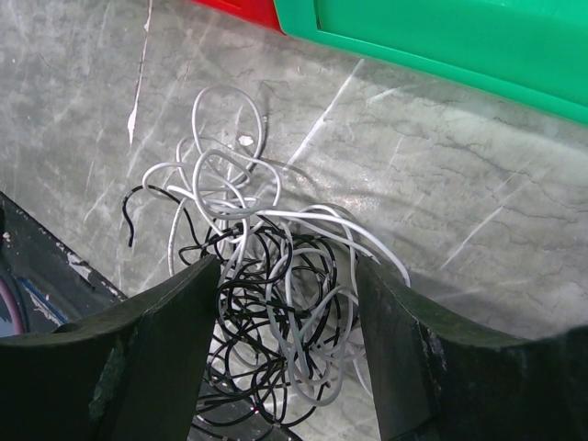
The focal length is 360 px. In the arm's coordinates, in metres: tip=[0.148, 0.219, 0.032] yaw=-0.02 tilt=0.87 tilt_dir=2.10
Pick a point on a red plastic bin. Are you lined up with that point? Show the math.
Red plastic bin: at (268, 18)
Where the gripper would land if lowered vertically: (290, 262)
Error right in the picture ≈ -0.001 m
Error up in the picture ≈ 0.092 m
Picture right, in the arm's axes = (cos(yaw), sin(yaw)) = (cos(-0.02), sin(-0.02)) = (1.000, -0.020)
Picture up, in the arm's axes = (-sin(yaw), cos(yaw)) = (0.020, 1.000)
Move = error right · picture right + error up · picture up = -0.001 · (1.000, -0.020) + 0.092 · (0.020, 1.000) = (0.001, 0.092) m
New position = tip + move = (0.148, 0.219) + (0.001, 0.092) = (0.149, 0.311) m
Distance to move = √(0.001² + 0.092²) = 0.092 m
Lined up (within 0.02 m)? 0.092 ≥ 0.02, so no
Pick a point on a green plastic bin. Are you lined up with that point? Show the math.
Green plastic bin: at (515, 50)
Where the gripper would land if lowered vertically: (290, 262)
Error right in the picture ≈ 0.077 m
Error up in the picture ≈ 0.069 m
Picture right, in the arm's axes = (cos(yaw), sin(yaw)) = (cos(-0.02), sin(-0.02)) = (1.000, -0.020)
Picture up, in the arm's axes = (-sin(yaw), cos(yaw)) = (0.020, 1.000)
Move = error right · picture right + error up · picture up = 0.077 · (1.000, -0.020) + 0.069 · (0.020, 1.000) = (0.078, 0.067) m
New position = tip + move = (0.148, 0.219) + (0.078, 0.067) = (0.226, 0.286) m
Distance to move = √(0.078² + 0.067²) = 0.103 m
Lined up (within 0.02 m)? 0.103 ≥ 0.02, so no
